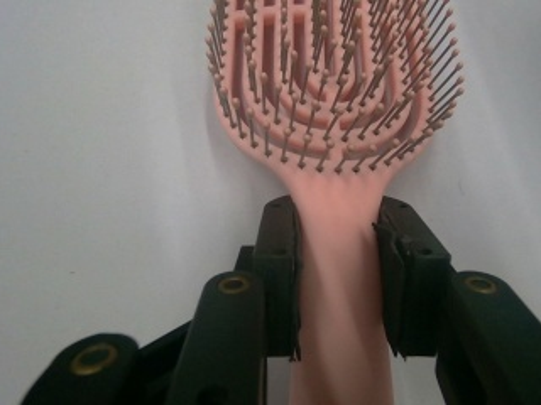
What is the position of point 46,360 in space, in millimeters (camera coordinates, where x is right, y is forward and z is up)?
(-60, 104, -42)

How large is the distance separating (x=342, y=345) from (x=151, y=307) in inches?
2.36

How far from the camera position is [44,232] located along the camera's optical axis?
112 millimetres

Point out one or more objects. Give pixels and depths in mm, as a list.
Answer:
- pink handle [340, 279]: 74 mm

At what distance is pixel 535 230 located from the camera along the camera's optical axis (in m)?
0.113

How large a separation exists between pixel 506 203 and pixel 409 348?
74 mm

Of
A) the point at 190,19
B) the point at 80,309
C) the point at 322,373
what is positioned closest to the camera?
the point at 322,373

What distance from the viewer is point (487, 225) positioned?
113mm

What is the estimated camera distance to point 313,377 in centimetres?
7.4

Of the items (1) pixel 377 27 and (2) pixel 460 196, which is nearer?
(1) pixel 377 27

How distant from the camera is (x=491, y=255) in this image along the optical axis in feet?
0.364

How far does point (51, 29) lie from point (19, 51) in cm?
1.2

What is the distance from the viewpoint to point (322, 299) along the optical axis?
7.4 cm

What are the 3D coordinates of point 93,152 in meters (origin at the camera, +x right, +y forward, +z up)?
(-0.054, 0.119, 0.015)

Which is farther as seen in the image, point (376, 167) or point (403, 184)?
point (403, 184)

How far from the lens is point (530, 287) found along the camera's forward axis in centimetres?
10.9

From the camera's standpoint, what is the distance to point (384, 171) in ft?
0.263

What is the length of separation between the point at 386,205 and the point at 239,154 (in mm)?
53
